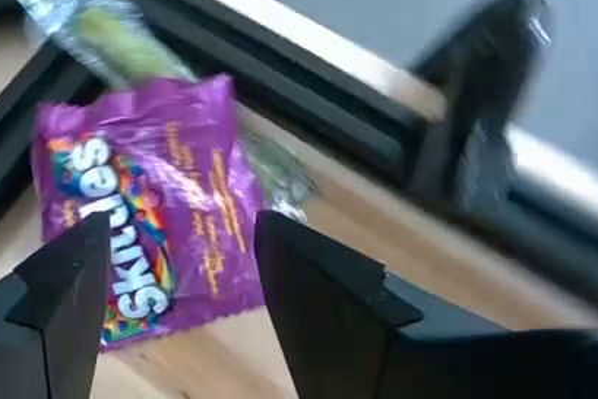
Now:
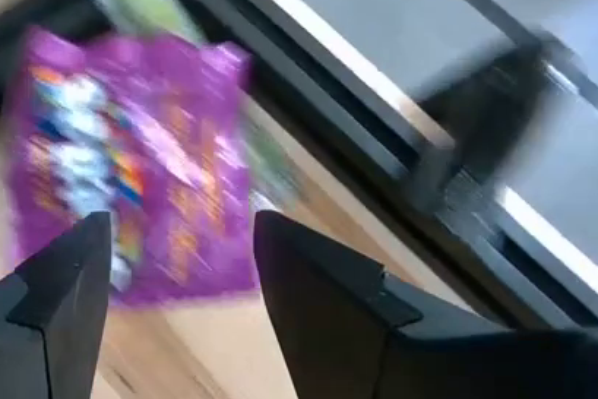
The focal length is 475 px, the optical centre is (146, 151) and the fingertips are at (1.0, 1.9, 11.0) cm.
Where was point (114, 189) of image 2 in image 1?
[136, 228]
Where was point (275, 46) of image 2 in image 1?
[262, 63]
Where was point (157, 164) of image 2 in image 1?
[170, 198]
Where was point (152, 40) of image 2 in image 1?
[143, 87]
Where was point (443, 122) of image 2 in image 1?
[444, 87]
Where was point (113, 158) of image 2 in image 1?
[130, 202]
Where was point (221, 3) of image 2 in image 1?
[201, 34]
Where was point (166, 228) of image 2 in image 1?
[192, 252]
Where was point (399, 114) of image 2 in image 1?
[391, 98]
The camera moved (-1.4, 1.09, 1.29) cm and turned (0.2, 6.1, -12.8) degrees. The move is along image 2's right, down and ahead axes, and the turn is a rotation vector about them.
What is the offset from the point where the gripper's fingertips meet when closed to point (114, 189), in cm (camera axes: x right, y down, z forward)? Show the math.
Match in image 1: (136, 228)
Lens distortion: small
Without the rotation = (136, 228) rotated by (-0.2, -6.1, 12.8) degrees = (68, 221)
Parallax in x = 68 - 114 = -46 px
Pixels from centre = 68 - 146 = -78 px
Depth = (focal length * move right - pixels from centre * move ahead) / parallax = (475 * (-1.4) - (-78) * 1.29) / (-46) = (-665 - (-100.62)) / (-46) = -564.38 / (-46) = 12.3 cm
Right of the camera = (x - centre x) * depth / focal length = (114 - 146) * 12.3 / 475 = -0.8 cm
Down from the camera = (y - centre y) * depth / focal length = (189 - 151) * 12.3 / 475 = 1.0 cm
From the fingertips = (right, down, depth) - fingertips = (-0.8, 1.0, 12.3) - (1.0, 1.9, 11.0) = (-1.8, -0.9, 1.3) cm
Between the fingers? no
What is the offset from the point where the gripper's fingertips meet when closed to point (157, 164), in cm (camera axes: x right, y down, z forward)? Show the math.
Match in image 1: (170, 198)
Lens distortion: small
Without the rotation = (170, 198) rotated by (-0.2, -6.1, 12.8) degrees = (109, 198)
Parallax in x = 109 - 157 = -48 px
Pixels from centre = 109 - 146 = -37 px
Depth = (focal length * move right - pixels from centre * move ahead) / parallax = (475 * (-1.4) - (-37) * 1.29) / (-48) = (-665 - (-47.73)) / (-48) = -617.27 / (-48) = 12.9 cm
Right of the camera = (x - centre x) * depth / focal length = (157 - 146) * 12.9 / 475 = 0.3 cm
Down from the camera = (y - centre y) * depth / focal length = (164 - 151) * 12.9 / 475 = 0.4 cm
From the fingertips = (right, down, depth) - fingertips = (0.3, 0.4, 12.9) - (1.0, 1.9, 11.0) = (-0.7, -1.5, 1.9) cm
Between the fingers? no
